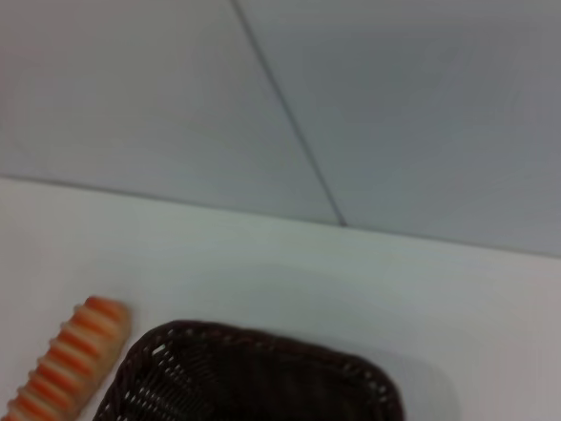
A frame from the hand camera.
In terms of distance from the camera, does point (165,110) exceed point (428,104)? yes
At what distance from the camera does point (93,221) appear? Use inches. around 26.2 in
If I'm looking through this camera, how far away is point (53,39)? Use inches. around 18.1 in
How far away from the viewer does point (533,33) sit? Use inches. around 11.3 in
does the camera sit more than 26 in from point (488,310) no
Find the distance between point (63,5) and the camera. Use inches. around 16.5 in
